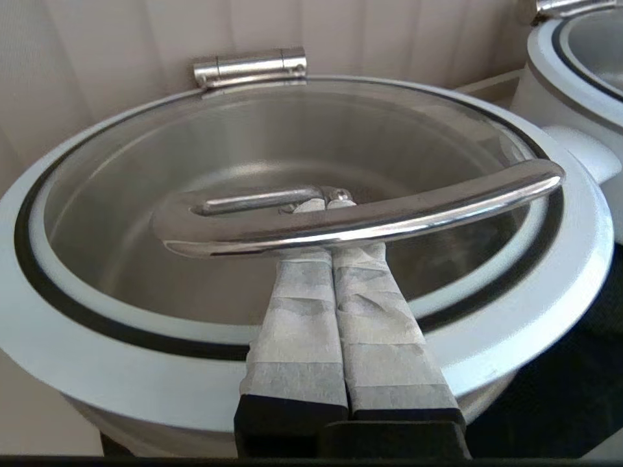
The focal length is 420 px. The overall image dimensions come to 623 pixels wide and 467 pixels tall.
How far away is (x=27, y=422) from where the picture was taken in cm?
29.6

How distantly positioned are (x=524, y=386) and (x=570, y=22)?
16.22 inches

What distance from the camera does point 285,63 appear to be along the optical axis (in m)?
0.430

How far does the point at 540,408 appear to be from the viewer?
0.316 metres

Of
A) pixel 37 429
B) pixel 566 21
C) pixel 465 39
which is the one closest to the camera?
pixel 37 429

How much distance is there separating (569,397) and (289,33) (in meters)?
0.425

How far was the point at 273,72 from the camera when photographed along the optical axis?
0.425 metres

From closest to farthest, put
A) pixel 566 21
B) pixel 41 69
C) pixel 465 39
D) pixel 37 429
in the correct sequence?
pixel 37 429 < pixel 41 69 < pixel 566 21 < pixel 465 39

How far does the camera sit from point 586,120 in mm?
375

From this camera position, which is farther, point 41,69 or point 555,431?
point 41,69

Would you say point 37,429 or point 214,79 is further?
point 214,79

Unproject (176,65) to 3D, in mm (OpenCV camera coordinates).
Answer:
(-138, -170, 423)

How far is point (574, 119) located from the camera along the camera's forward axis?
384 mm

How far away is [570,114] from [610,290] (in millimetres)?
165

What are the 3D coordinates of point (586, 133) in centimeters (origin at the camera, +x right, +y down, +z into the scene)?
(24.1, -8.7, 38.0)

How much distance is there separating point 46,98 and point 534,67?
0.469 metres

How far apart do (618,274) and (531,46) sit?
244mm

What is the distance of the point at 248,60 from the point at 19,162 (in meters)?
0.250

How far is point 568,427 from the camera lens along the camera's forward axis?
30.8 centimetres

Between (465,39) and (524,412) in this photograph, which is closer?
(524,412)

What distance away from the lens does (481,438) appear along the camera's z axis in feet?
0.977

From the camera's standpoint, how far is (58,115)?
39.7 centimetres

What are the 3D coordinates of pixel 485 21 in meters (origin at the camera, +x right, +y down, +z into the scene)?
(0.231, -0.282, 0.573)
